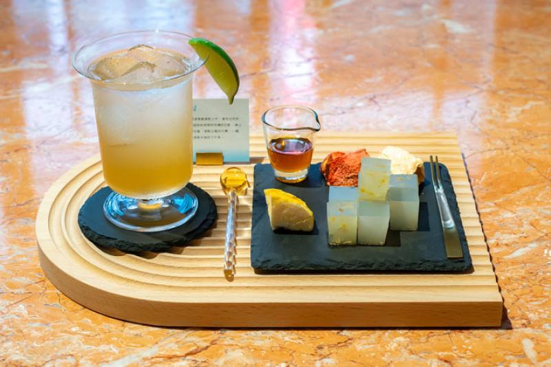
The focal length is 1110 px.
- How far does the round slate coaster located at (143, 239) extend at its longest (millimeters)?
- Roughly 98 millimeters.
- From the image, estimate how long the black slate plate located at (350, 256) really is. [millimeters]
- Roughly 154 millimeters.
